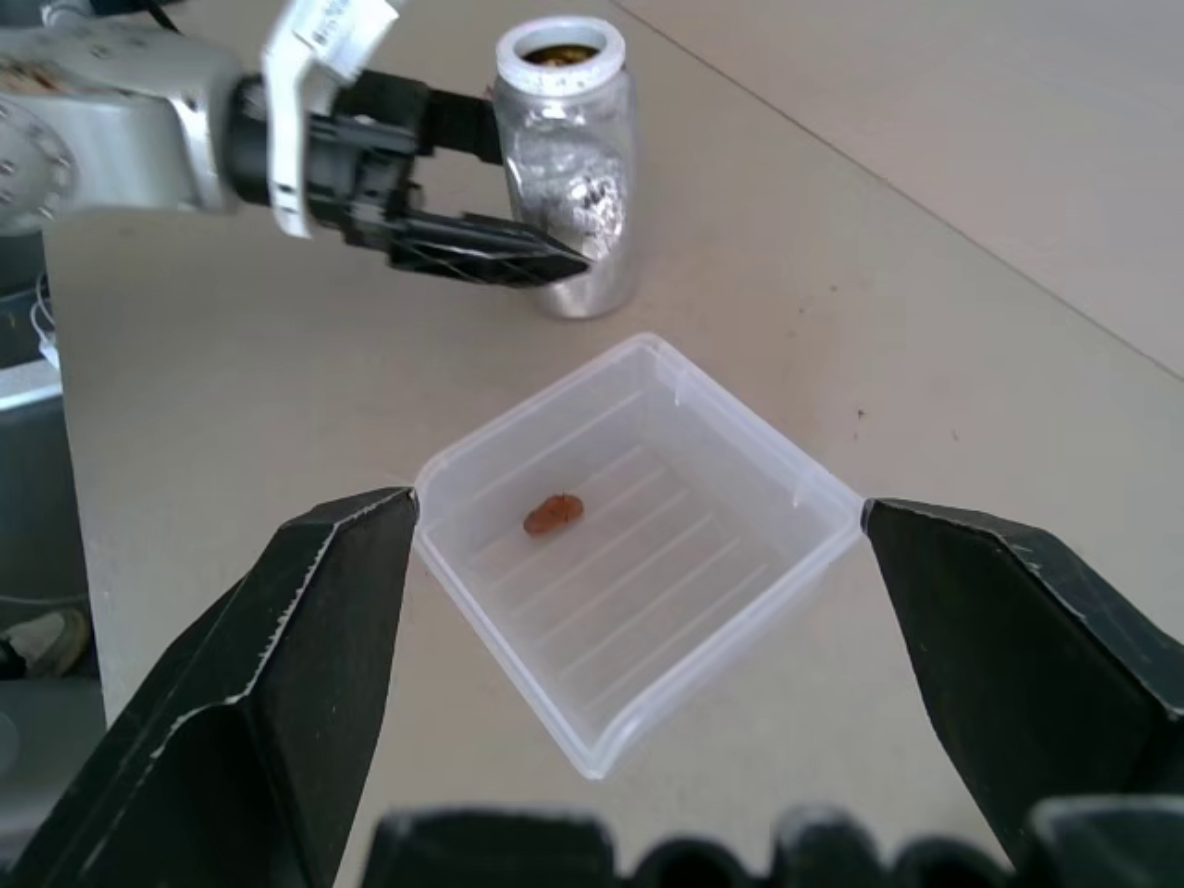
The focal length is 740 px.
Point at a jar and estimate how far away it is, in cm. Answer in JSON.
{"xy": [565, 100], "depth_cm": 25.9}
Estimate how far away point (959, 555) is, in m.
0.081
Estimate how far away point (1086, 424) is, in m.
0.284
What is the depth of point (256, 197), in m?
0.267
